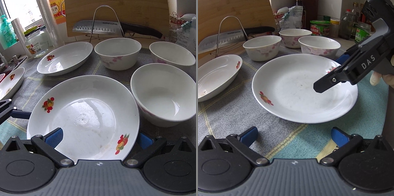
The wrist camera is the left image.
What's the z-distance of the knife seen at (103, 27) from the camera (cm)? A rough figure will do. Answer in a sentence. The range from the camera to the knife seen at (103, 27) is 31 centimeters.
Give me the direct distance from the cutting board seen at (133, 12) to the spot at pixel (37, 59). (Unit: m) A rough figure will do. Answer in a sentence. The 3D distance between the cutting board seen at (133, 12) and the spot at pixel (37, 59) comes to 0.43 meters.
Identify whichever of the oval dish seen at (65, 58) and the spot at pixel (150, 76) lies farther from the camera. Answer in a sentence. Seen from the camera, of the oval dish seen at (65, 58) and the spot at pixel (150, 76) the further one is the oval dish seen at (65, 58).
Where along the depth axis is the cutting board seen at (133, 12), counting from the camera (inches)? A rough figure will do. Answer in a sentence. From the lens, the cutting board seen at (133, 12) is about 10 inches away.
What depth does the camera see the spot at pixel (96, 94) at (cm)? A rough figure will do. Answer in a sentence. The z-distance from the camera to the spot at pixel (96, 94) is 21 centimeters.
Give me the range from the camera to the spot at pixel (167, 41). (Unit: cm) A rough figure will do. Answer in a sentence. The spot at pixel (167, 41) sits 30 centimeters from the camera.
